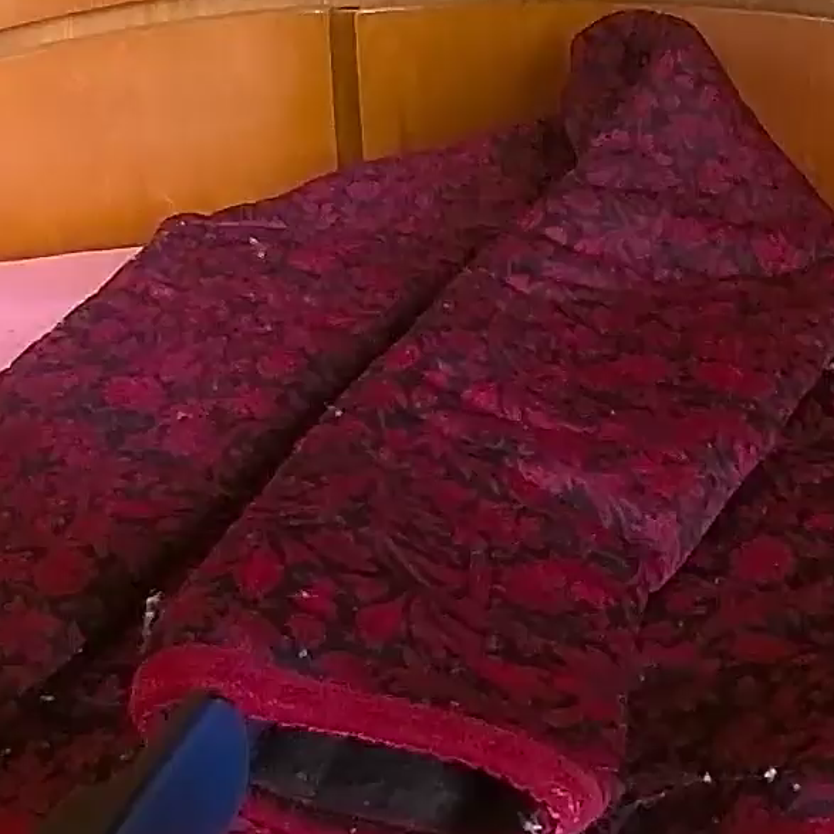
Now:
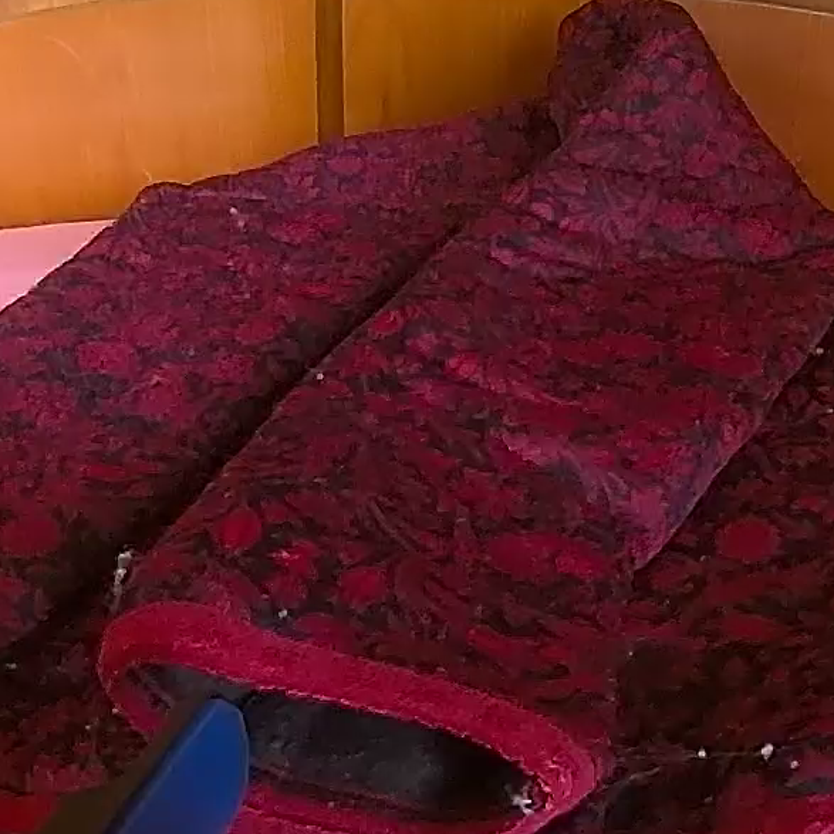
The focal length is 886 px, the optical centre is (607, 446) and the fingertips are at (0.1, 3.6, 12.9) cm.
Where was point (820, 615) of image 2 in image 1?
[831, 633]
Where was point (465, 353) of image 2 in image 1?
[480, 382]
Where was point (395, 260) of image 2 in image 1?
[413, 287]
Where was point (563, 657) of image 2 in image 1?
[573, 685]
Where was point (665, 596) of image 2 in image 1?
[679, 617]
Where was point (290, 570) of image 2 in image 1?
[309, 610]
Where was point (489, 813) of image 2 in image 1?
out of view
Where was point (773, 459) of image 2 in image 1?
[788, 477]
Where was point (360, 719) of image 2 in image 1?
[378, 751]
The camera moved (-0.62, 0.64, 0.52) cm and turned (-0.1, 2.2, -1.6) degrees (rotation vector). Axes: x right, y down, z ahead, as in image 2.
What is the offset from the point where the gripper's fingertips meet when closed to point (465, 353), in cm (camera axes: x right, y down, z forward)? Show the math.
Same point in image 1: (480, 382)
Lens distortion: small
Without the rotation = (480, 382) rotated by (0.1, -2.2, 1.6) degrees = (447, 376)
Parallax in y = 376 - 353 = 23 px
Pixels from centre = 376 - 446 = -70 px
Depth = (focal length * move down - pixels from centre * move ahead) / parallax = (886 * 0.64 - (-70) * 0.52) / 23 = (567.04 - (-36.4)) / 23 = 603.44 / 23 = 26.2 cm
Right of the camera = (x - centre x) * depth / focal length = (465 - 607) * 26.2 / 886 = -4.2 cm
Down from the camera = (y - centre y) * depth / focal length = (353 - 446) * 26.2 / 886 = -2.8 cm
From the fingertips = (right, down, depth) - fingertips = (-4.2, -2.8, 26.2) - (0.1, 3.6, 12.9) = (-4.3, -6.4, 13.3) cm
Between the fingers? no
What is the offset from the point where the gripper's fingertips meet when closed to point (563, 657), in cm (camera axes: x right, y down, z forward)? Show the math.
Same point in image 1: (573, 685)
Lens distortion: small
Without the rotation = (573, 685) rotated by (0.1, -2.2, 1.6) degrees = (532, 682)
Parallax in x = 532 - 563 = -31 px
Pixels from centre = 532 - 607 = -75 px
Depth = (focal length * move right - pixels from centre * move ahead) / parallax = (886 * (-0.62) - (-75) * 0.52) / (-31) = (-549.32 - (-39)) / (-31) = -510.32 / (-31) = 16.5 cm
Right of the camera = (x - centre x) * depth / focal length = (563 - 607) * 16.5 / 886 = -0.8 cm
Down from the camera = (y - centre y) * depth / focal length = (657 - 446) * 16.5 / 886 = 3.9 cm
From the fingertips = (right, down, depth) - fingertips = (-0.8, 3.9, 16.5) - (0.1, 3.6, 12.9) = (-0.9, 0.3, 3.6) cm
Between the fingers? no
